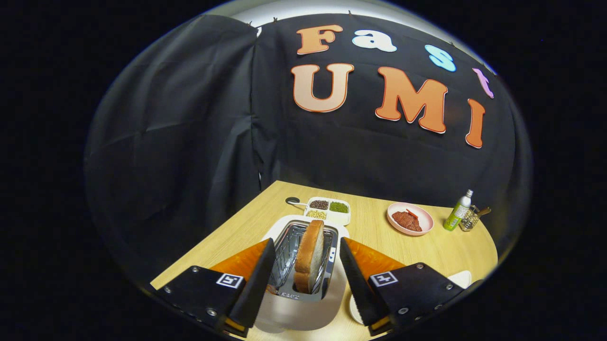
Question: Estimate how far pixel (182, 223) lies from pixel (416, 209) in the physical scene. Use centimeters. Format: JSON
Answer: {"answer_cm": 114.8}

Question: Estimate how far pixel (248, 118) lies from pixel (252, 278) in the physical scene. Use centimeters. Format: JSON
Answer: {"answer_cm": 90.1}

Question: Estimate how far pixel (351, 196) lies from pixel (209, 152) in the physical scene. Use centimeters. Format: JSON
Answer: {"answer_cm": 74.3}

Question: If I'm looking through this camera, how far away is pixel (252, 278) in centimeters? Format: JSON
Answer: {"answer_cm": 7.3}

